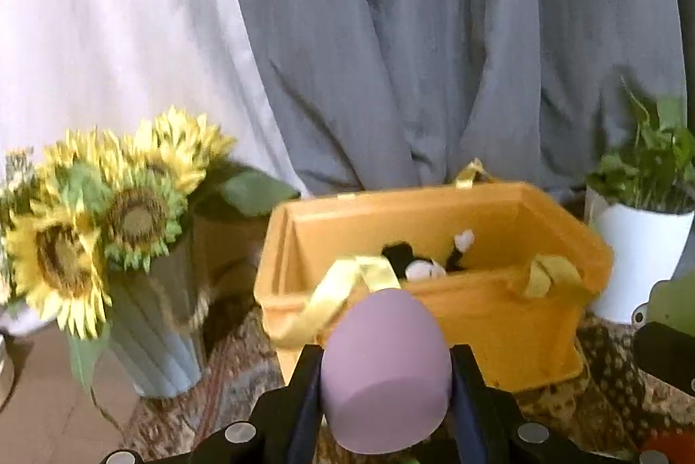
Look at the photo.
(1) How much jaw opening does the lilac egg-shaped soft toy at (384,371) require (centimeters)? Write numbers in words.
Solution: Three centimetres
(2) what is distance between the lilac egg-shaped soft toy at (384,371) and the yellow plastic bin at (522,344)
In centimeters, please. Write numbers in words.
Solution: Twenty-eight centimetres
